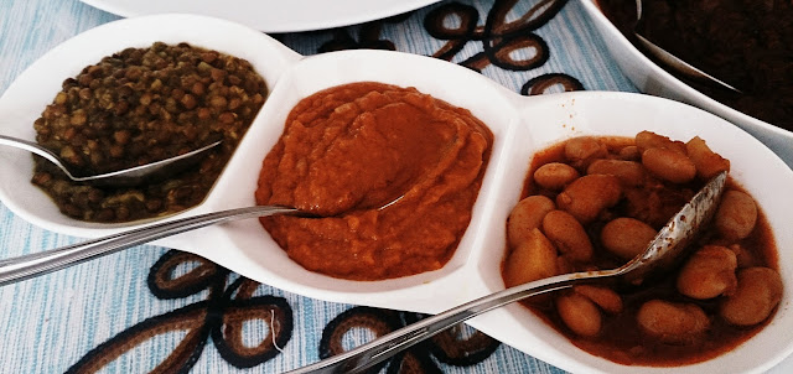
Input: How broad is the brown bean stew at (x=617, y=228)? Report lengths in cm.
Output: 9.1 cm, roughly.
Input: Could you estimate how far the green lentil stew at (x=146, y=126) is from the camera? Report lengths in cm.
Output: I'd estimate 31.3 cm.
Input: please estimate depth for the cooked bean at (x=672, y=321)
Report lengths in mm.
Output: That's 244 mm.
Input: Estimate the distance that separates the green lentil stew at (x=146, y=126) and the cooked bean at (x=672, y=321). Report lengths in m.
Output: Best guess: 0.207 m.
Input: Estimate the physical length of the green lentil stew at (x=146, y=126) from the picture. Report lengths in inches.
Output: About 3.9 in.
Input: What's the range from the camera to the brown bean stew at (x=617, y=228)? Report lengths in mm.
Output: Somewhere near 261 mm.
